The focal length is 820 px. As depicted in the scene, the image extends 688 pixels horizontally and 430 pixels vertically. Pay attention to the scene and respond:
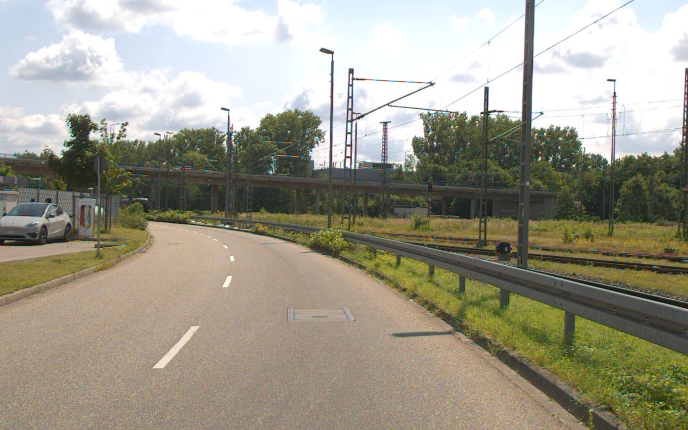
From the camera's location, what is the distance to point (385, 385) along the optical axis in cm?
735

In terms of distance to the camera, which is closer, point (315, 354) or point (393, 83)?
point (315, 354)

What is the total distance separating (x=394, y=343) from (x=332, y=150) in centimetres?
3651

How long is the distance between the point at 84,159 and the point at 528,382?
35.2 meters

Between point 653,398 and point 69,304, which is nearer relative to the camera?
point 653,398

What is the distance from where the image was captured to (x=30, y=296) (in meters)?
15.2

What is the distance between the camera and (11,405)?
21.6 ft

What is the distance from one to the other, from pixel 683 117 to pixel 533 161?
48715 millimetres

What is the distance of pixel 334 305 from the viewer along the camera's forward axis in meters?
13.8

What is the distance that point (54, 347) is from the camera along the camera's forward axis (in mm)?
9437

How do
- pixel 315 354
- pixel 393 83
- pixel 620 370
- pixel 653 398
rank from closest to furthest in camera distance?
pixel 653 398, pixel 620 370, pixel 315 354, pixel 393 83

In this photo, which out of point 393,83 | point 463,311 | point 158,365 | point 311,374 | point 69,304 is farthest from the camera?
point 393,83

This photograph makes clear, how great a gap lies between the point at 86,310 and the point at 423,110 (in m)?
25.3

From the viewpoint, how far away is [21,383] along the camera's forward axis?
24.7ft

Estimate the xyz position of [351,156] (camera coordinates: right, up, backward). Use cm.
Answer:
(32, 244, -3568)

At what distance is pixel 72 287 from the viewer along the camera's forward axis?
56.8 ft

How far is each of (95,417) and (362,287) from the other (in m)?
11.3

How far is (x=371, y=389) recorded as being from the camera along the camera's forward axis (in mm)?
7110

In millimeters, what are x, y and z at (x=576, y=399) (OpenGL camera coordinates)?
(1853, -1402, -6488)

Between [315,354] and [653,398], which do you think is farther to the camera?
[315,354]

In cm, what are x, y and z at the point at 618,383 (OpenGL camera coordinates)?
(218, -127, -644)

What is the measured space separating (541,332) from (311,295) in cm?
706

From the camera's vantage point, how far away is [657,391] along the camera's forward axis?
607cm
